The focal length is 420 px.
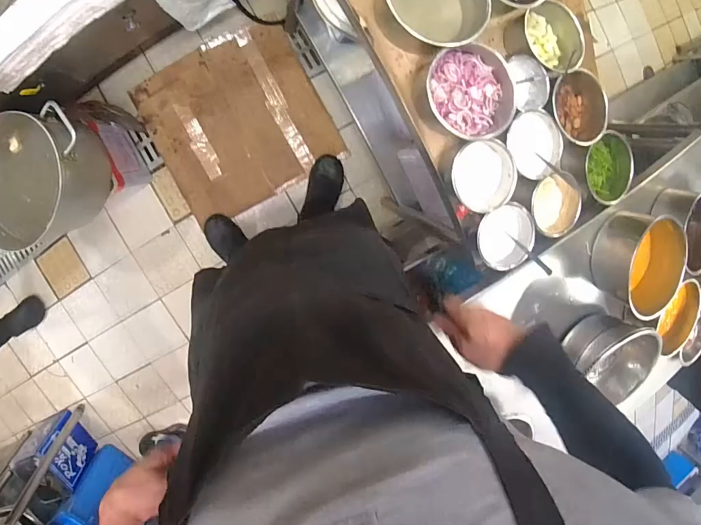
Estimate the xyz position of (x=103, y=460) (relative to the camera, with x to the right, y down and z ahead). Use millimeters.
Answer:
(-1040, 874, 1433)

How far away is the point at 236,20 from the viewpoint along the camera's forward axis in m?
1.205

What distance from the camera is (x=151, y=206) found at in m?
1.324

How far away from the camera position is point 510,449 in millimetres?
237

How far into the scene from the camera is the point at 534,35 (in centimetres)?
66.1

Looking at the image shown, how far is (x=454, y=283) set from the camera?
1.036m

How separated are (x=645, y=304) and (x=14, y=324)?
83.41 inches

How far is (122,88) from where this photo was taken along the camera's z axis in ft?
3.891

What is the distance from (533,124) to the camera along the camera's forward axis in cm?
71.5

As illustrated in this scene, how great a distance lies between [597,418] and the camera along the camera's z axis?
374 millimetres

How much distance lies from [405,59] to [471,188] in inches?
9.82

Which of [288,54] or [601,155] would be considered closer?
[601,155]

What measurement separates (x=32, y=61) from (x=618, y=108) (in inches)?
76.05

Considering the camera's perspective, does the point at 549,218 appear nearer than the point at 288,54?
Yes

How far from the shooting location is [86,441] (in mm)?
1450

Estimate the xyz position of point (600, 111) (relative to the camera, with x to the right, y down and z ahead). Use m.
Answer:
(0.484, -0.278, 0.661)

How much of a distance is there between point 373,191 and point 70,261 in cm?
115.5

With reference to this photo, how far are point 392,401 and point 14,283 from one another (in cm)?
168.6

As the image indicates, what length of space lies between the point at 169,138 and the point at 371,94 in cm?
69.1

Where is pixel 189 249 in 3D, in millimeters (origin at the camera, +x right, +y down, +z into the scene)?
(-563, -41, 1401)
